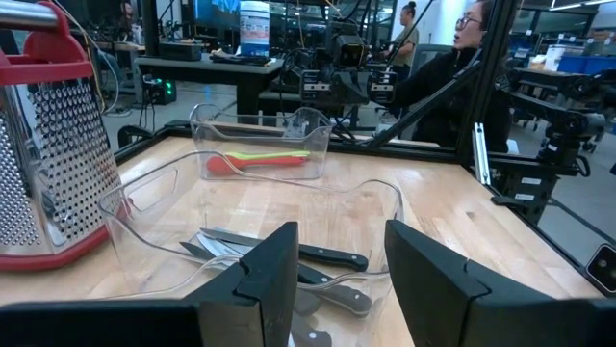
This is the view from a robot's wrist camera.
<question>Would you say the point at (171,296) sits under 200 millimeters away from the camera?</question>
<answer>nope</answer>
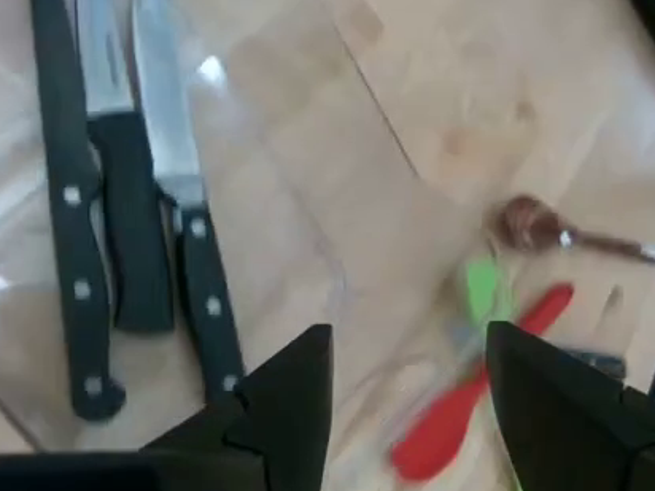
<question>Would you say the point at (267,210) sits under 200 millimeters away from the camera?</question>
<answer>nope</answer>
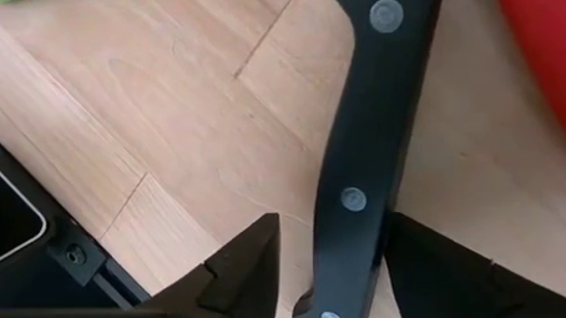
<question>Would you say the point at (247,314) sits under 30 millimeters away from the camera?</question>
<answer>nope</answer>
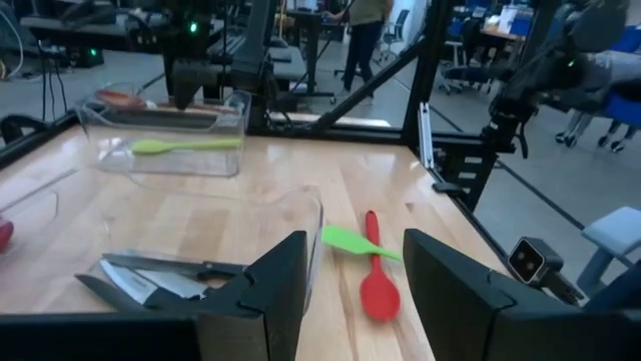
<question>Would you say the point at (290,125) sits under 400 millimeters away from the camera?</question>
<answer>nope</answer>
